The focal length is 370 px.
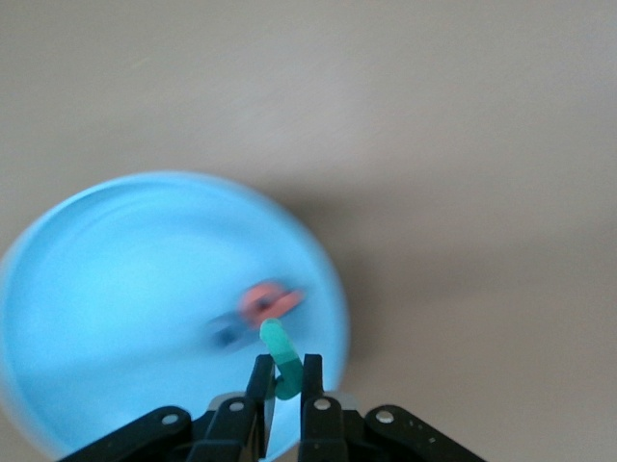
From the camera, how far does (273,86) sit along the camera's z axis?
21.9cm

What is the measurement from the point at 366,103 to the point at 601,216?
0.178m

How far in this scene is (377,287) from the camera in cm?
24.8

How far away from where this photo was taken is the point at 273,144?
0.225 metres

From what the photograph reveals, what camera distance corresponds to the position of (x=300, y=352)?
23.8 centimetres

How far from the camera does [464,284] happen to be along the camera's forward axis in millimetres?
252

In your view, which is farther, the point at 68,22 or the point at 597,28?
the point at 597,28

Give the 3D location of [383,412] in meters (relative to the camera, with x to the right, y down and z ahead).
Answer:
(0.021, 0.052, 0.110)

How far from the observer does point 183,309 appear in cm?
23.1

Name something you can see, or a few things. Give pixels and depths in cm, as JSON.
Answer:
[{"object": "blue plate", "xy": [117, 290], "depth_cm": 22.5}]

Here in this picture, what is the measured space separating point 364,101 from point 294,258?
10.4 centimetres

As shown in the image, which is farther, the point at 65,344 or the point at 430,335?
the point at 430,335

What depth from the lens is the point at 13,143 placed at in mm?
213

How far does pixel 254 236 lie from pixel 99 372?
0.431 feet

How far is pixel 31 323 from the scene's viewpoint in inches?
8.49

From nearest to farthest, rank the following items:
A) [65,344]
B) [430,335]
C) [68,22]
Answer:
[68,22]
[65,344]
[430,335]

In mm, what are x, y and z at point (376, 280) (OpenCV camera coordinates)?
(43, 30, 247)

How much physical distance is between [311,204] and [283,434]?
0.486 ft
